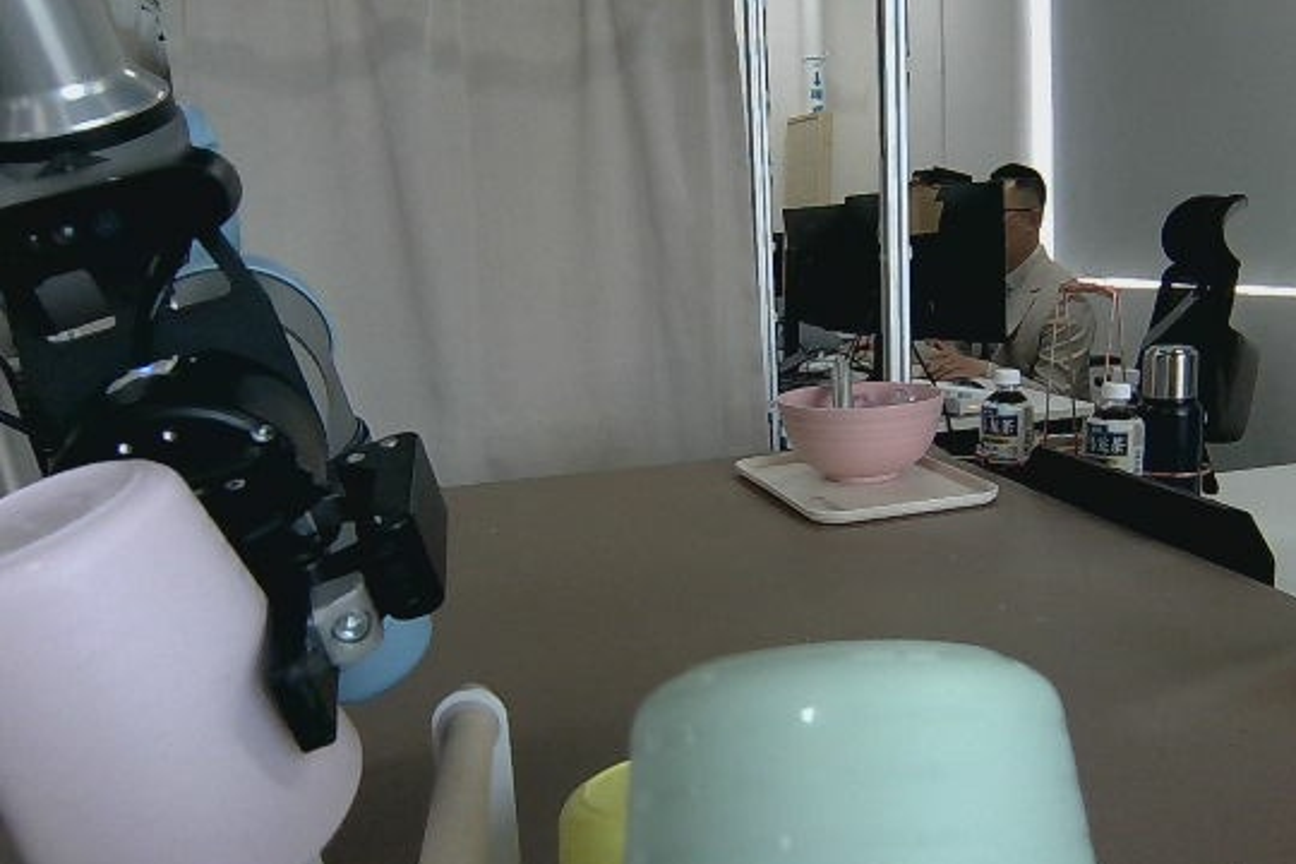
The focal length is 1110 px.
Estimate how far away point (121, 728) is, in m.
0.231
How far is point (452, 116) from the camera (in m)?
1.844
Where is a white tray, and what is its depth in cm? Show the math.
Location: (937, 483)
Opposite edges: (759, 486), (996, 490)
Apparent span = √((996 − 759)² + (490 − 486)²) = 237 px
Physical span ≈ 26.2 cm
Depth = focal length × physical span ÷ apparent span = 1110 × 26.2 ÷ 237 = 122.7 cm
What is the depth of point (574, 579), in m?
0.980
